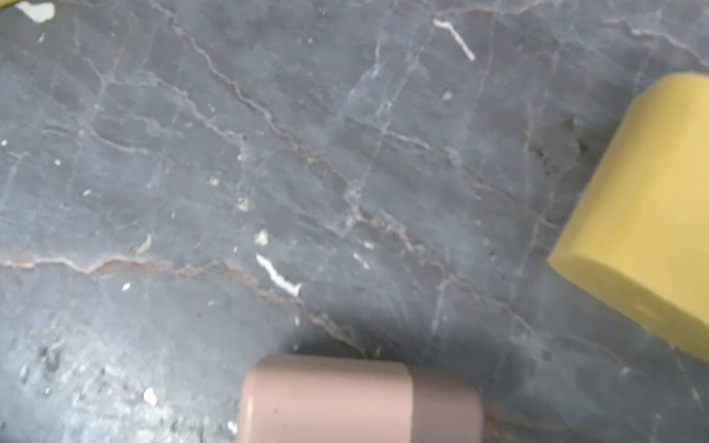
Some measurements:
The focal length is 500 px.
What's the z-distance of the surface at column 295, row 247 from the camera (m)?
0.125
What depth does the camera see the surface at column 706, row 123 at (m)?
0.098
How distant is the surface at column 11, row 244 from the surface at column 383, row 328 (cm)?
9.9
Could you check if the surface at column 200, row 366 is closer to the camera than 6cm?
no
